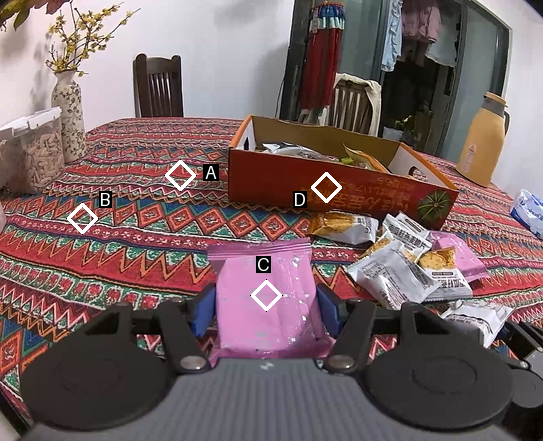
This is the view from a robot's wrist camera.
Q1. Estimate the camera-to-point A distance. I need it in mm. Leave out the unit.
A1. 370

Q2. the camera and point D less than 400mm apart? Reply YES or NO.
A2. YES

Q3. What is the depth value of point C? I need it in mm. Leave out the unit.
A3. 136

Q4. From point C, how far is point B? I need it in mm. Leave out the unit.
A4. 261

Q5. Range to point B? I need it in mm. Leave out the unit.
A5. 254

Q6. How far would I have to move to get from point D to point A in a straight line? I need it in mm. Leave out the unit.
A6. 220

